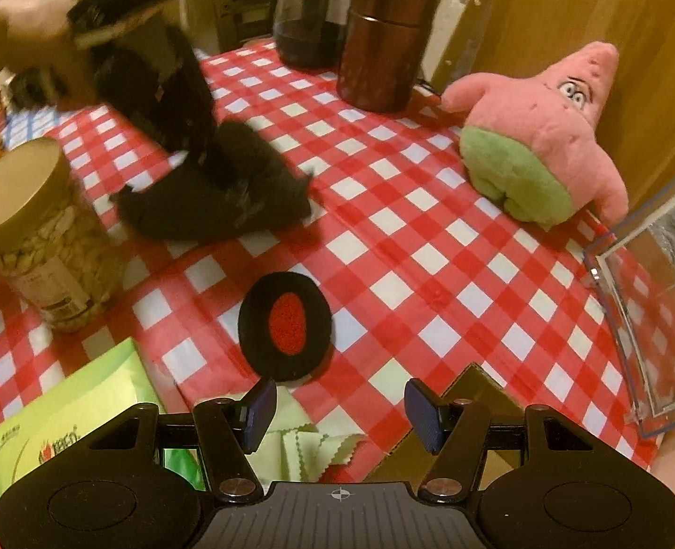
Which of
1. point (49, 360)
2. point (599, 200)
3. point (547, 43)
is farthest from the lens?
point (547, 43)

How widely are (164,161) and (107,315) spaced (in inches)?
7.58

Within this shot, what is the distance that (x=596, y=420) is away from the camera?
0.232m

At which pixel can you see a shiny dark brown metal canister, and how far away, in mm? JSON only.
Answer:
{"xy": [383, 46], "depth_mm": 376}

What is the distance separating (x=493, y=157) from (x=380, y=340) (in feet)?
0.736

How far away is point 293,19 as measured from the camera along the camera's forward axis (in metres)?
0.456

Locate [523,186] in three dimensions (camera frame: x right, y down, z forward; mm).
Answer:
(188, -92, 315)

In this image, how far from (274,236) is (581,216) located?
1.282 feet

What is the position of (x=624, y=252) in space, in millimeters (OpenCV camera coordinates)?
(304, -30, 282)

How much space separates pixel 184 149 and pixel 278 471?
21.5 centimetres

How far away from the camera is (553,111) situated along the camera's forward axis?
0.272 meters

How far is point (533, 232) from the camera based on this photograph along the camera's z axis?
35.0cm

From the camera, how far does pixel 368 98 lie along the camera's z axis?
43.8cm

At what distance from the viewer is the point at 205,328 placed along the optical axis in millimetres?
247

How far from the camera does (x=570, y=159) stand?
276mm

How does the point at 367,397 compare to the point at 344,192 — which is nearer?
the point at 367,397

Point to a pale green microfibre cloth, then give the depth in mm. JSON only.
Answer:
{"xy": [308, 446], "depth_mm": 193}

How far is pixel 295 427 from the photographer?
0.200m

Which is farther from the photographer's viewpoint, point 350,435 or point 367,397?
point 367,397
